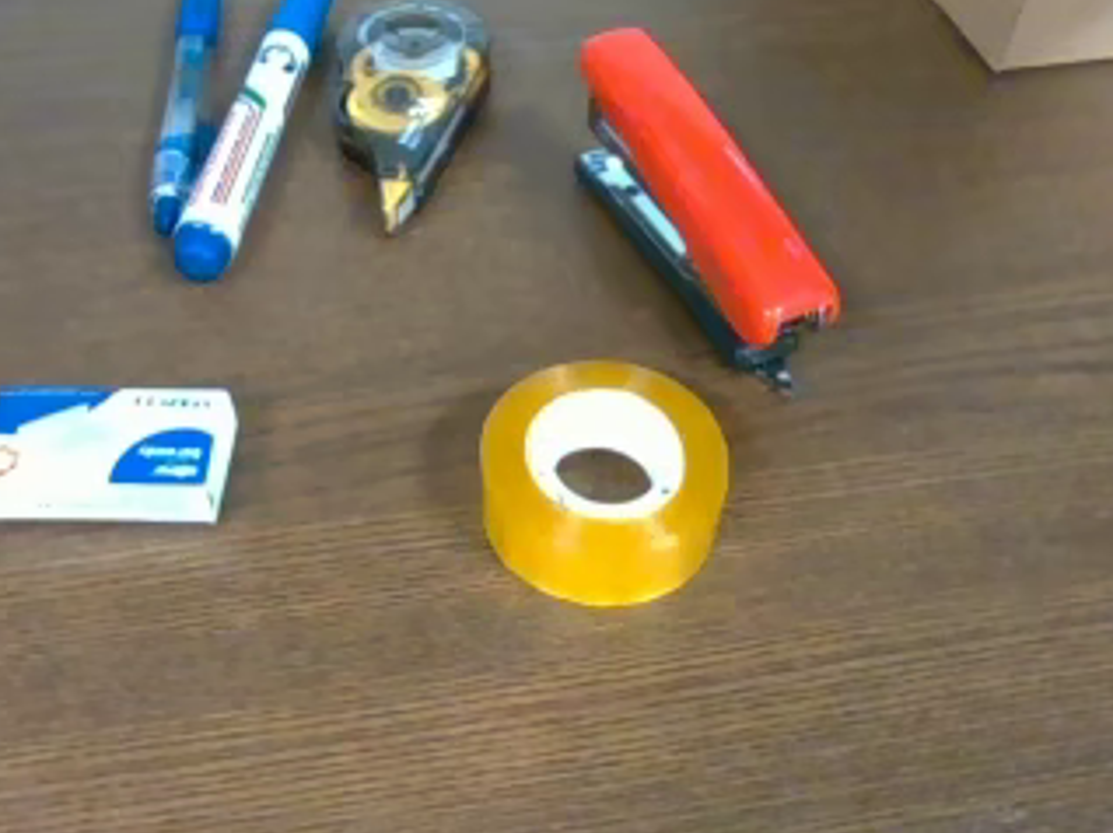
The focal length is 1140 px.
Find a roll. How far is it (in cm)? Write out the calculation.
Position in the image: (603, 551)
Edge pixels: (484, 483), (726, 483)
Size in the image = 726 - 484 = 242 px
Physical size: about 5.1 cm
Distance = focal length * physical size / size in the image = 1140 * 5.1 / 242 = 24.0 cm
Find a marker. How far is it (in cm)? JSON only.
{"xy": [222, 204], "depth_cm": 29.3}
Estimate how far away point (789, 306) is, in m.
0.262
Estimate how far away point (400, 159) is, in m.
0.314
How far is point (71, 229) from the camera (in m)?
0.309
